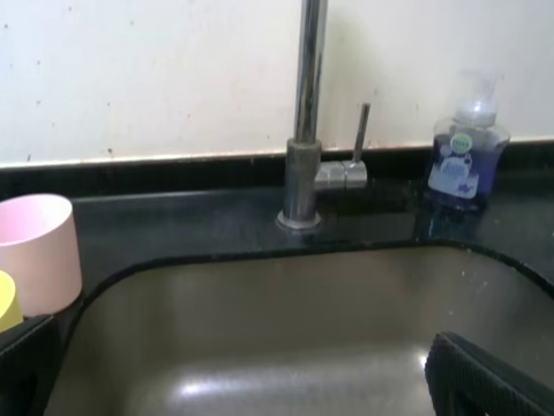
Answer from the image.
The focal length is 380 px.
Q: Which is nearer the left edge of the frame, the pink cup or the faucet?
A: The pink cup.
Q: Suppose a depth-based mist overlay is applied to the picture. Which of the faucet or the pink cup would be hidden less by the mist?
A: The pink cup.
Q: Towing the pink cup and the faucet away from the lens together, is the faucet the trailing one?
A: No.
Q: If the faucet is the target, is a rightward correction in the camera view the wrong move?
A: No.
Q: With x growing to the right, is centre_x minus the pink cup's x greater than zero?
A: Yes.
